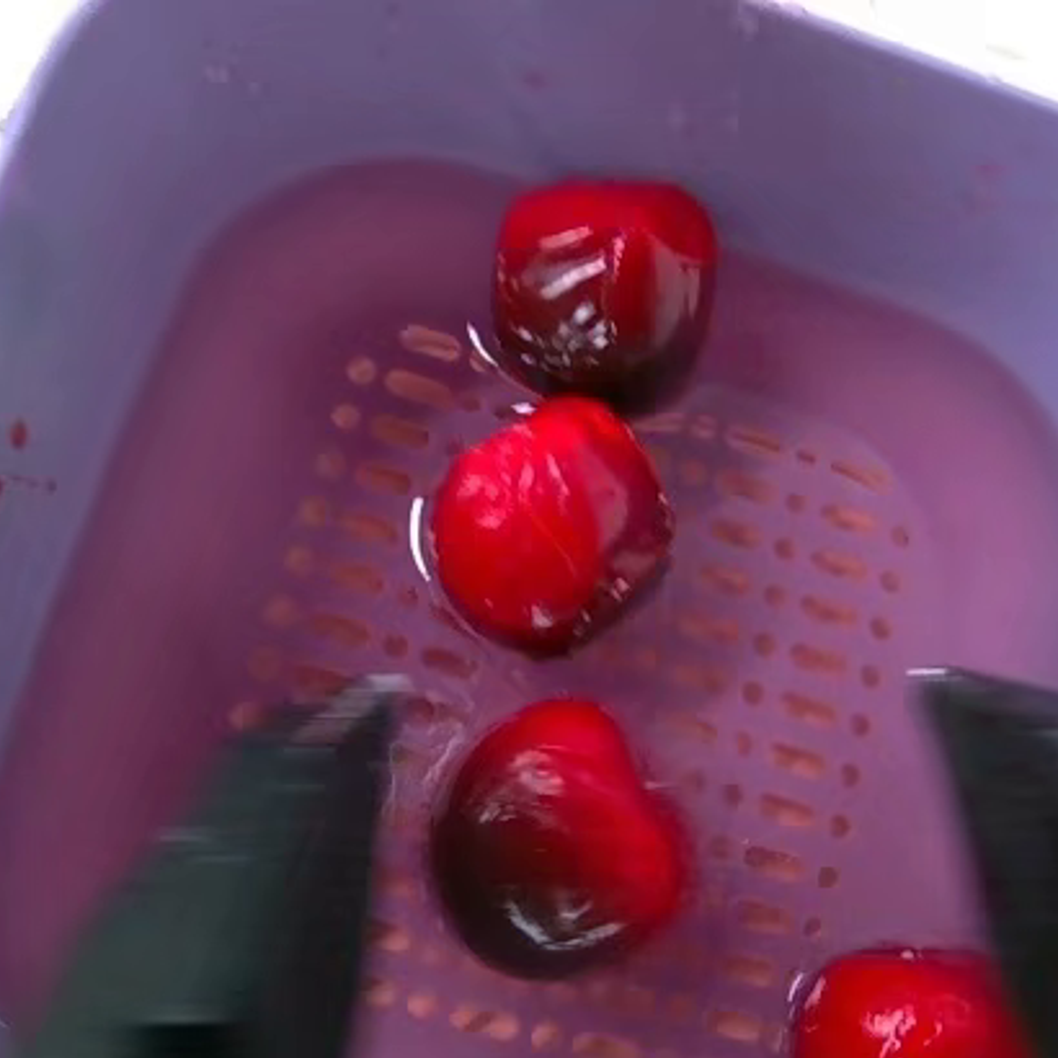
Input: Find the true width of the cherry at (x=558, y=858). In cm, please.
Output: I'd say 2.9 cm.
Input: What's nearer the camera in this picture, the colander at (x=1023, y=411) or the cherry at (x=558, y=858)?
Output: the cherry
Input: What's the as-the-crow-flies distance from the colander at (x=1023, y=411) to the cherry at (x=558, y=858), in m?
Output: About 0.090 m.
